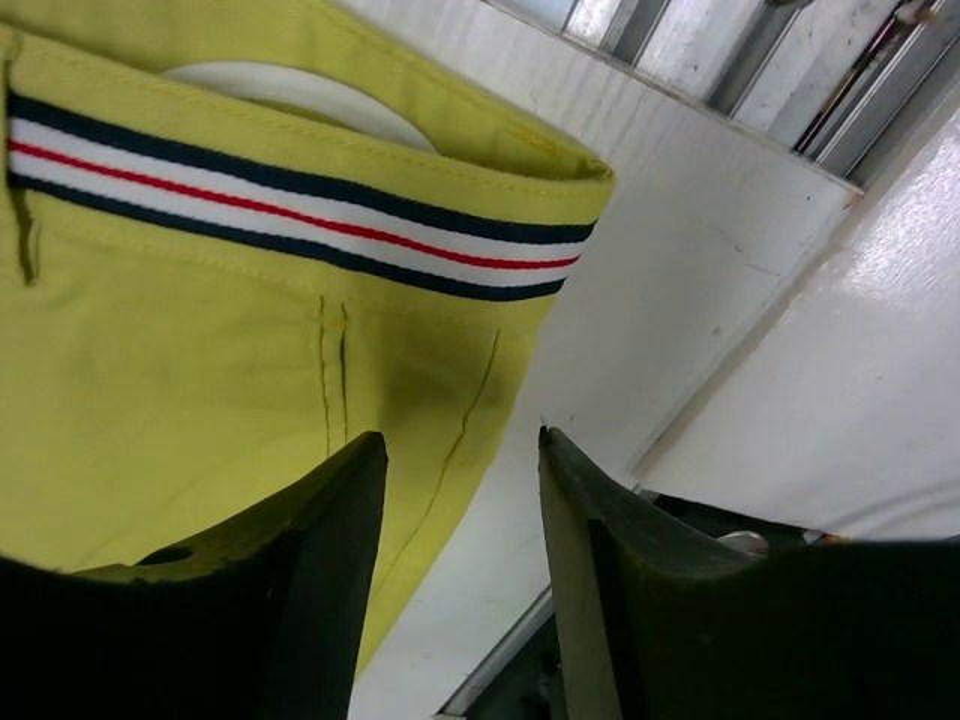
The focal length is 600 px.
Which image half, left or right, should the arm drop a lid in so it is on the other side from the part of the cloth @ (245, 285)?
right
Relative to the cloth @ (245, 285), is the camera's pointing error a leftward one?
no
